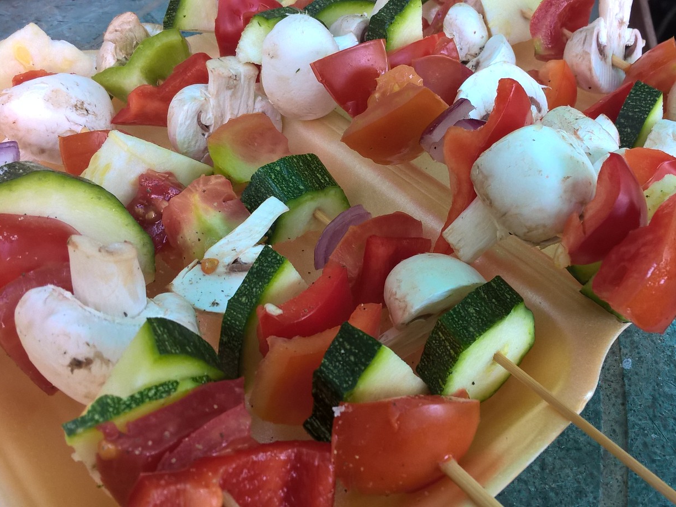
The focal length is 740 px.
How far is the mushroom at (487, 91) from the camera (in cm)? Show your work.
Edges: (456, 96), (546, 96)
True span ≈ 4.1 cm
Apparent span = 546 - 456 = 90 px
Depth = focal length · true span / apparent span = 740 · 4.1 / 90 = 33.7 cm
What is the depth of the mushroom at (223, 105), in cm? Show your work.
Edges: (170, 143), (270, 103)
True span ≈ 5.0 cm
Apparent span = √((270 - 170)² + (143 - 103)²) = 108 px
Depth = focal length · true span / apparent span = 740 · 5.0 / 108 = 34.3 cm
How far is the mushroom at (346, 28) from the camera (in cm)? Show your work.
Edges: (329, 27), (367, 27)
True span ≈ 2.2 cm
Apparent span = 367 - 329 = 38 px
Depth = focal length · true span / apparent span = 740 · 2.2 / 38 = 42.8 cm
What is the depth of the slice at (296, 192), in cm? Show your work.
Edges: (250, 212), (326, 168)
True span ≈ 3.1 cm
Apparent span = √((326 - 250)² + (212 - 168)²) = 88 px
Depth = focal length · true span / apparent span = 740 · 3.1 / 88 = 26.1 cm
